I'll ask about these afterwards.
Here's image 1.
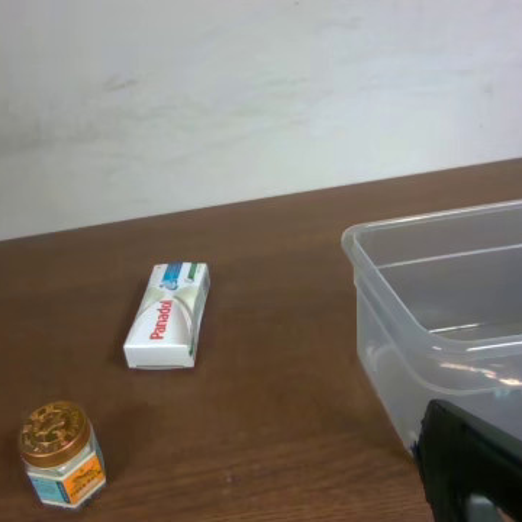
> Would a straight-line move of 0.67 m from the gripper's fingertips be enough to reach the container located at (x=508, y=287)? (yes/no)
yes
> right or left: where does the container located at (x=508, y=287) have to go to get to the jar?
left
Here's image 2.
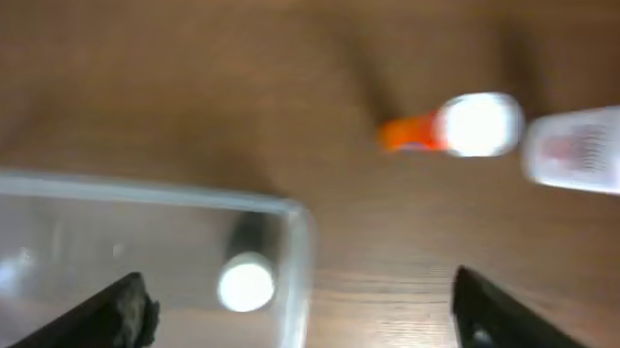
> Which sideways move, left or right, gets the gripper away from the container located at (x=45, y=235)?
right
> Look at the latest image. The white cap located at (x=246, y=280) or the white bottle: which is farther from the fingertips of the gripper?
white bottle
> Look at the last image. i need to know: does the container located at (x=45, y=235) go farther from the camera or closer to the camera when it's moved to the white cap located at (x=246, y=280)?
closer
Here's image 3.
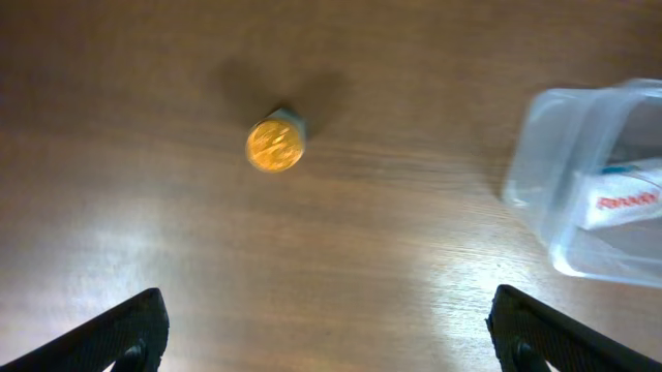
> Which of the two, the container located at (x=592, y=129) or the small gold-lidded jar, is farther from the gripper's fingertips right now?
container
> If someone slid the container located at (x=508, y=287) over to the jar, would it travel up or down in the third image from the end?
down
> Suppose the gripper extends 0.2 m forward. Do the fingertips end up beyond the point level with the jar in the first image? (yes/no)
yes
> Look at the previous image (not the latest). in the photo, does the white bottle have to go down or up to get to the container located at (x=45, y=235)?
down
